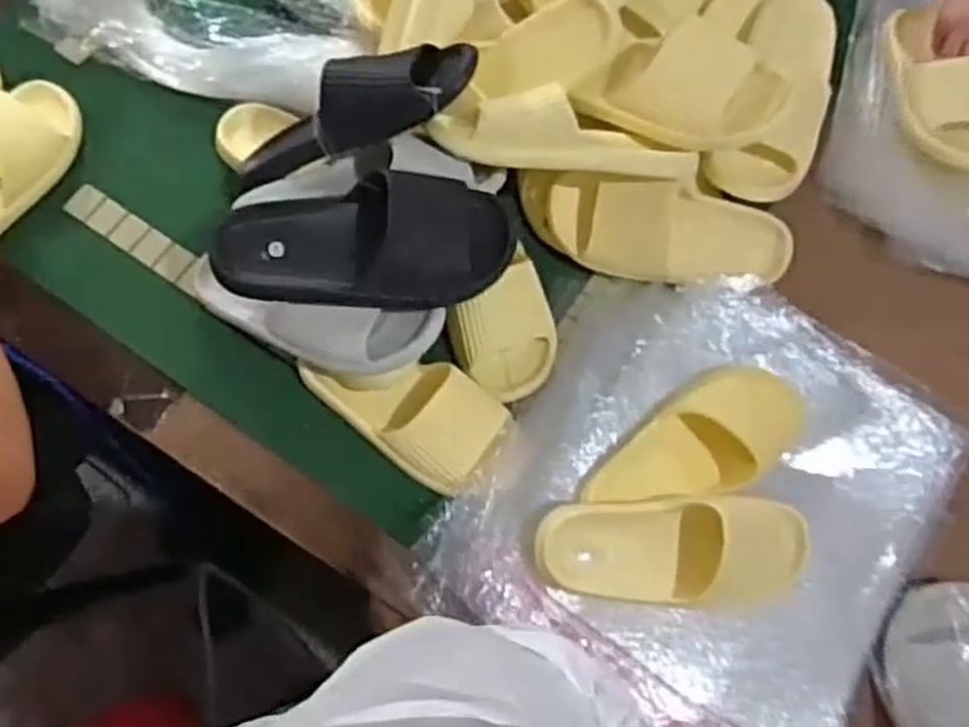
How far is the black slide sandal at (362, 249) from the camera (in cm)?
72.4
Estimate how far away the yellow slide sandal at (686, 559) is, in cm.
73.5
